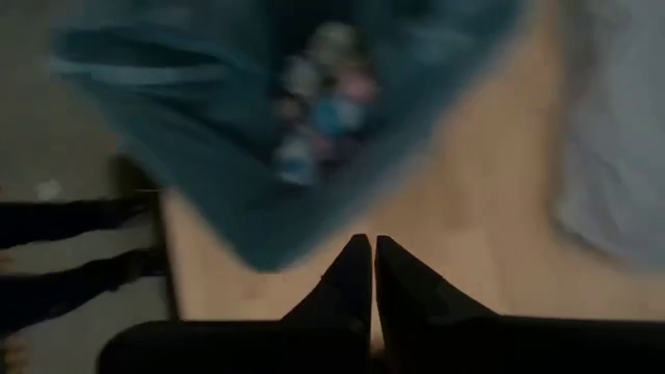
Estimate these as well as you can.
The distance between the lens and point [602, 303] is 37.4 cm.
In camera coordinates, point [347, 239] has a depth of 42.9 cm.
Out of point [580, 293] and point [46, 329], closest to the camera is point [580, 293].
